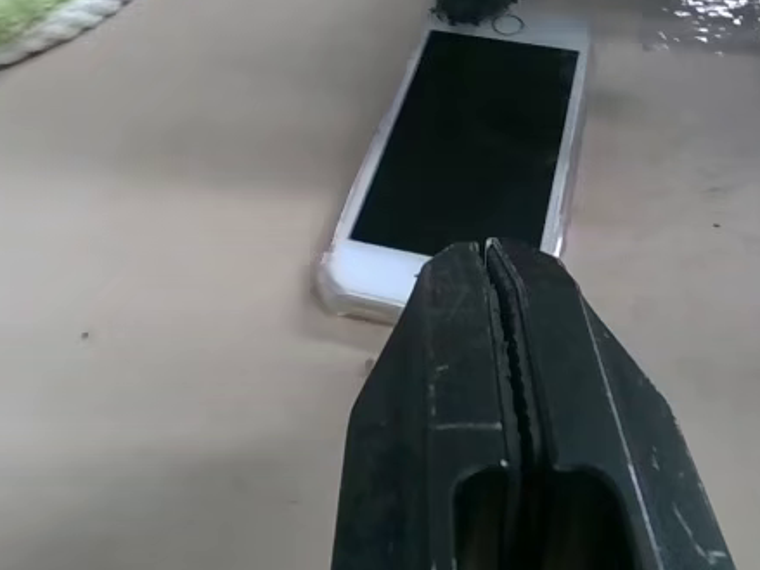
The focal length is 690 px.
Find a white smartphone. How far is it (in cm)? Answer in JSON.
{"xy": [473, 155], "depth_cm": 20.6}
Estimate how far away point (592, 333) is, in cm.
7.1
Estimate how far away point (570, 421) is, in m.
0.06
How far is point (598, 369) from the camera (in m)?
0.07
